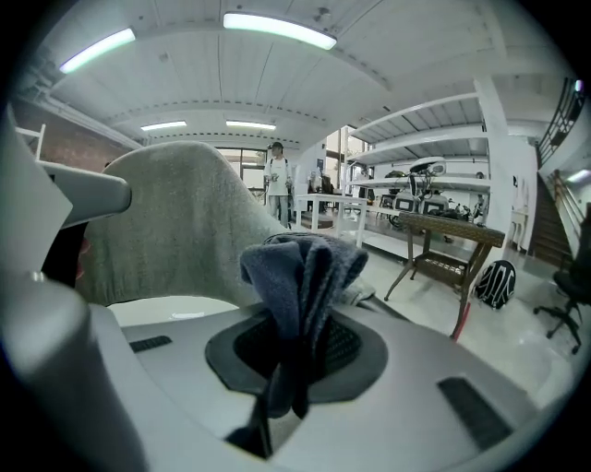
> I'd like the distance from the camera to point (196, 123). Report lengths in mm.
Close to 2794 mm.
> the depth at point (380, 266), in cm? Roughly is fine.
About 158 cm from the camera.
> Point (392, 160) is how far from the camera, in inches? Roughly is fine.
It's roughly 73 in from the lens.
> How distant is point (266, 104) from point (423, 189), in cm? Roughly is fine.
They're about 345 cm apart.
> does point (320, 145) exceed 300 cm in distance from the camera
yes
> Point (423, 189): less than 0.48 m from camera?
no
